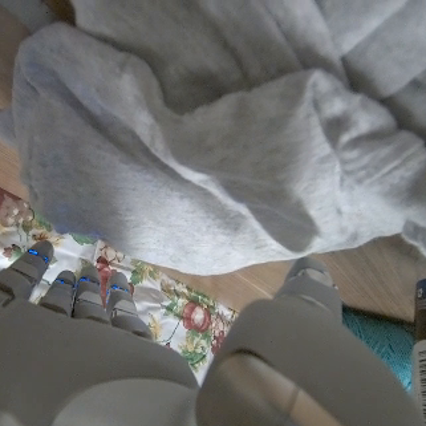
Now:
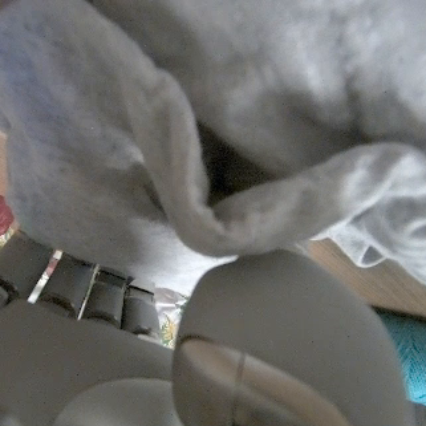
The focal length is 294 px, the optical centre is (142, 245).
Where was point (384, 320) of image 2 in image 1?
[362, 322]
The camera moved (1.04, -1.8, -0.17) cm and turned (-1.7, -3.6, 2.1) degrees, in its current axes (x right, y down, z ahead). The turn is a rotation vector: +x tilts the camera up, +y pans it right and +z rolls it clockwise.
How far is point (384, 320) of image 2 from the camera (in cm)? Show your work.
Same point in image 1: (362, 322)
Lens distortion: small, but non-square pixels can throw off triangulation
Depth by eye ≈ 38.2 cm
